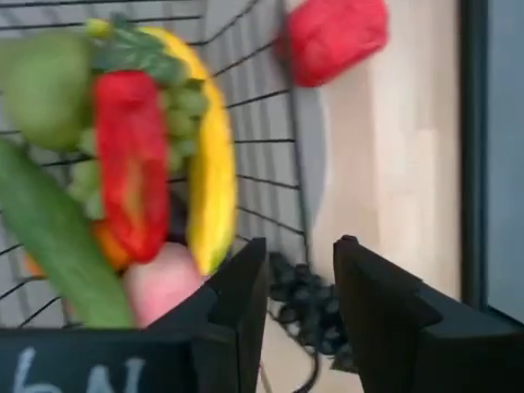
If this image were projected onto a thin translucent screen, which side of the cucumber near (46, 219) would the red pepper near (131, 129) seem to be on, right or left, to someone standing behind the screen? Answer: Left.
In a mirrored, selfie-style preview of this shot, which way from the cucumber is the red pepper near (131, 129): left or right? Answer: Left.
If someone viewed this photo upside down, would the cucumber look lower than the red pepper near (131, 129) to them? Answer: No.
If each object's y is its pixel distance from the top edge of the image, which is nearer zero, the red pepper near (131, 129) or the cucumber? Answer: The red pepper.
